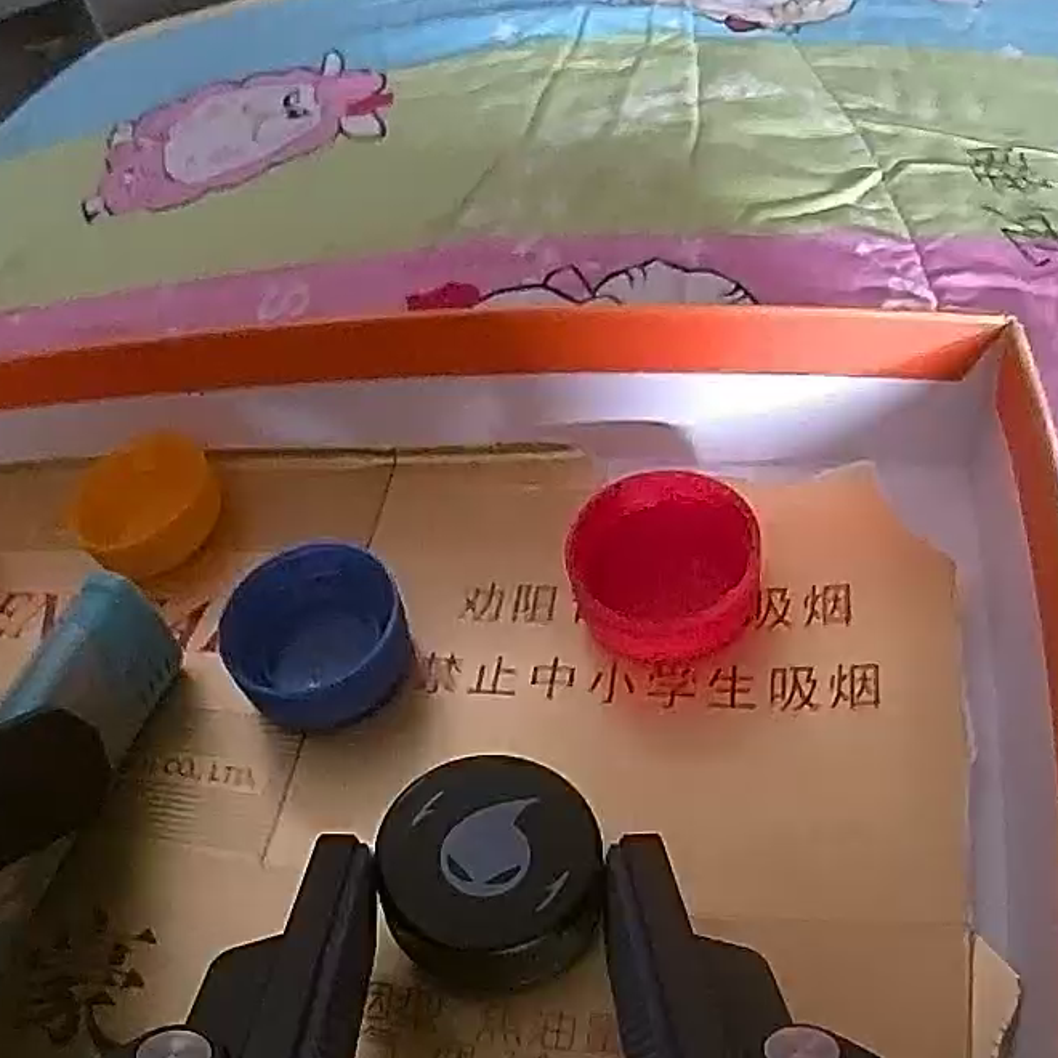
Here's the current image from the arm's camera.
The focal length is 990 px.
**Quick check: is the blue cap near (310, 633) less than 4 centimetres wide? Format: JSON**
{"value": true}

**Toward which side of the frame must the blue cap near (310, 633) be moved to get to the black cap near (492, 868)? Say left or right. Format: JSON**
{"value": "right"}

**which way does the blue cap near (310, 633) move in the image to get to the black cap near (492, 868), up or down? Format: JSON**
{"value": "down"}

